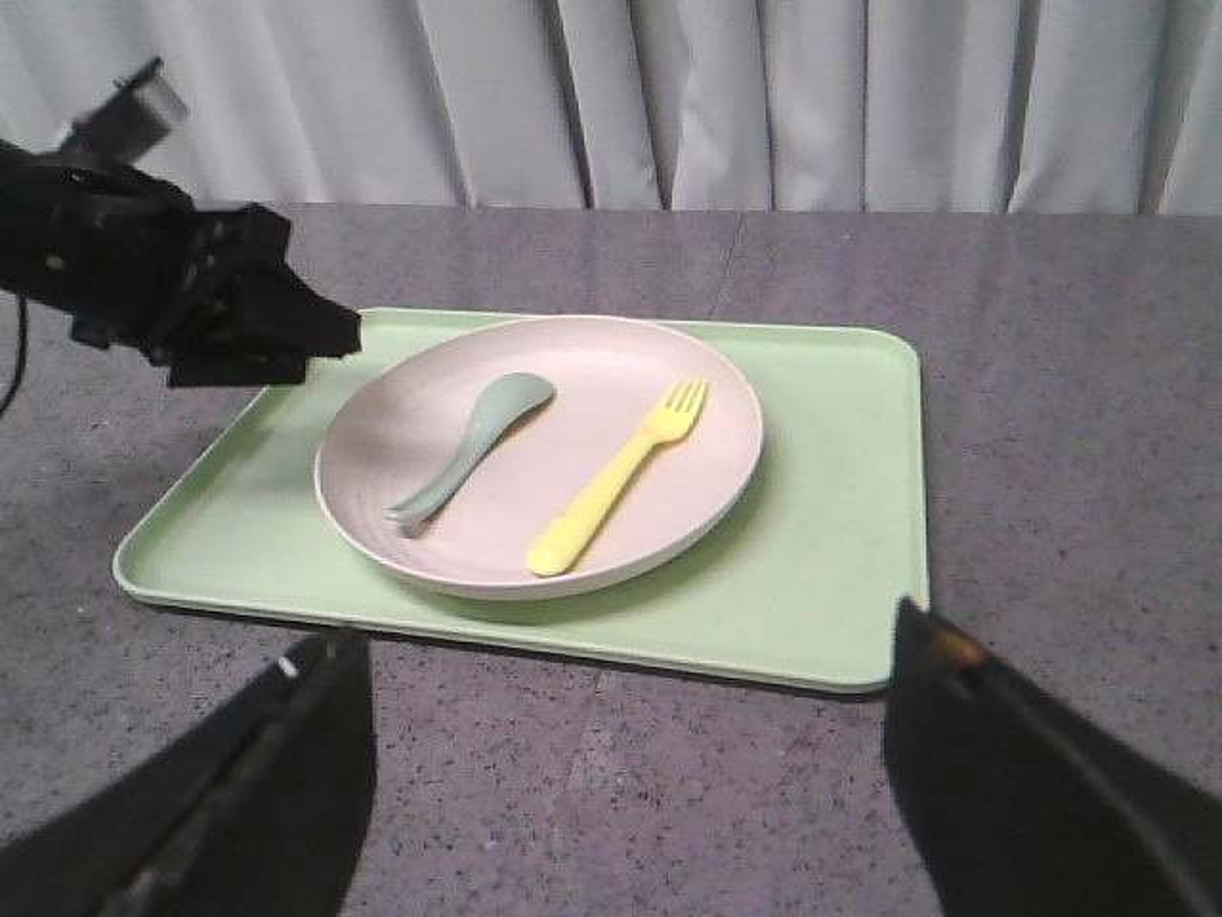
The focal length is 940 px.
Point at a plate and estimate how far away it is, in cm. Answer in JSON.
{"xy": [396, 430], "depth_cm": 51.9}
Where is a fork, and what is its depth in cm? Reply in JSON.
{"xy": [562, 543], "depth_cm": 43.5}
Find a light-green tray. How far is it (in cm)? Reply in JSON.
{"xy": [787, 593], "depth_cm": 41.1}
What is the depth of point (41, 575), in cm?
47.2
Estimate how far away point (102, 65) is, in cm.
81.6
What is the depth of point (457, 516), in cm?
46.7
